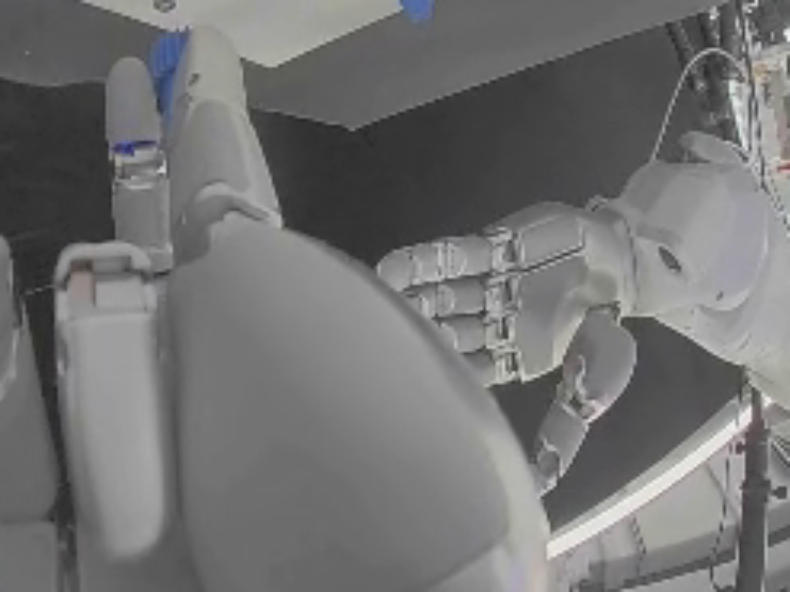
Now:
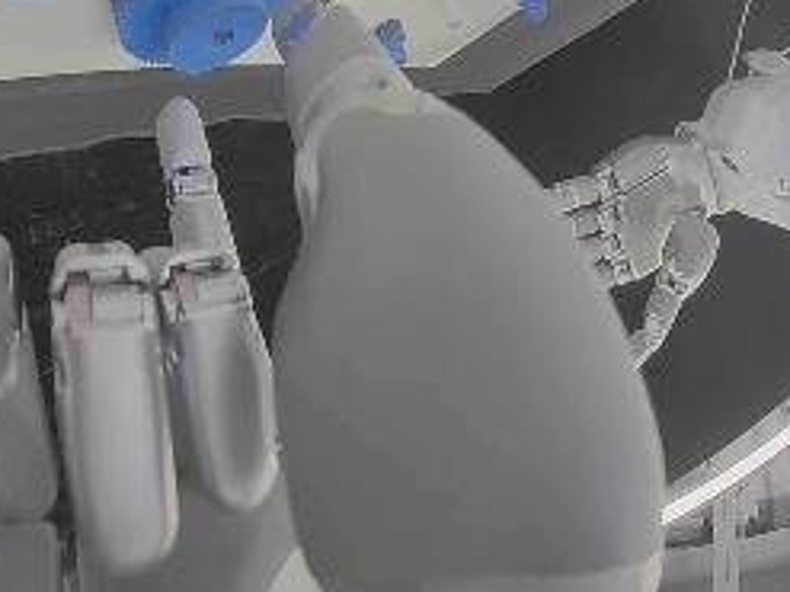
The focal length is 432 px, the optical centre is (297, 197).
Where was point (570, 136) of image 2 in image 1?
[434, 197]
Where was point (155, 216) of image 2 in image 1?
out of view
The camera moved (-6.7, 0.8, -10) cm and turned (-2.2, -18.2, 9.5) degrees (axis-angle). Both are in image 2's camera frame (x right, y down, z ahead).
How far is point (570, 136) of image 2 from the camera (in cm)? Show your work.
In image 1: (434, 197)
Lens distortion: too large to triangulate
Depth ≈ 86.4 cm
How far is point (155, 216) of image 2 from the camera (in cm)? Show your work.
In image 1: out of view, so can't triangulate
Depth ≈ 70.9 cm
